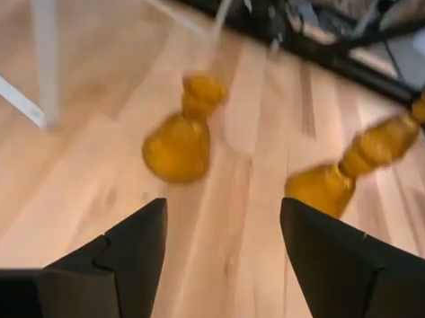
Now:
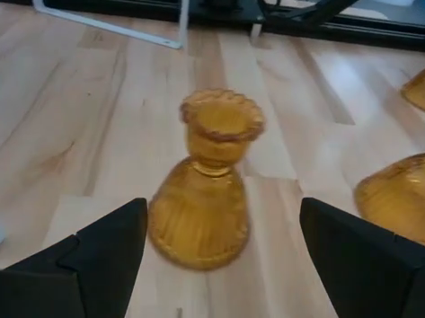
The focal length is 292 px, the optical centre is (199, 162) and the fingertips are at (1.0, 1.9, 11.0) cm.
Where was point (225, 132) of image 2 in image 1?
[204, 94]
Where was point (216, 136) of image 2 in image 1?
[198, 96]
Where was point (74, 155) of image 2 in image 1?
[113, 89]
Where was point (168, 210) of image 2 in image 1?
[159, 140]
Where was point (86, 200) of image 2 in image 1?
[110, 121]
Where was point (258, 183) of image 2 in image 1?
[224, 149]
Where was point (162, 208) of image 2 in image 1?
[155, 137]
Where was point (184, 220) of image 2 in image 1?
[166, 148]
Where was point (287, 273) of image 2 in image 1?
[219, 204]
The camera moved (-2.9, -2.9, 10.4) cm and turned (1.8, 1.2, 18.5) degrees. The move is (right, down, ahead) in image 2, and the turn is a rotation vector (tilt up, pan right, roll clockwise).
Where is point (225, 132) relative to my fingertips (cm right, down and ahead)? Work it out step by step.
Same point in image 1: (204, 94)
Lens distortion: small
With the camera's turn undone = (204, 94) rotated by (-1.8, -1.2, -18.5) degrees = (178, 106)
Shift in x = 178 - 225 = -47 px
Pixels from centre = 178 - 199 = -21 px
Depth = (focal length · move right - pixels from centre · move ahead) / shift = (292 · (-2.9) - (-21) · 10.4) / (-47) = (-846.8 - (-218.4)) / (-47) = -628.4 / (-47) = 13.4 cm
Right of the camera = (x - centre x) · depth / focal length = (225 - 199) · 13.4 / 292 = 1.2 cm
Down from the camera = (y - centre y) · depth / focal length = (132 - 162) · 13.4 / 292 = -1.4 cm
From the fingertips = (right, down, depth) - fingertips = (1.2, -1.4, 13.4) - (1.0, 1.9, 11.0) = (0.2, -3.3, 2.4) cm
Between the fingers? no
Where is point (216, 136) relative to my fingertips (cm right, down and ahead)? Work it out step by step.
Same point in image 1: (198, 96)
Lens distortion: small
With the camera's turn undone = (198, 96) rotated by (-1.8, -1.2, -18.5) degrees = (173, 110)
Shift in x = 173 - 216 = -43 px
Pixels from centre = 173 - 199 = -26 px
Depth = (focal length · move right - pixels from centre · move ahead) / shift = (292 · (-2.9) - (-26) · 10.4) / (-43) = (-846.8 - (-270.4)) / (-43) = -576.4 / (-43) = 13.4 cm
Right of the camera = (x - centre x) · depth / focal length = (216 - 199) · 13.4 / 292 = 0.8 cm
Down from the camera = (y - centre y) · depth / focal length = (136 - 162) · 13.4 / 292 = -1.2 cm
From the fingertips = (right, down, depth) - fingertips = (0.8, -1.2, 13.4) - (1.0, 1.9, 11.0) = (-0.2, -3.1, 2.4) cm
Between the fingers? no
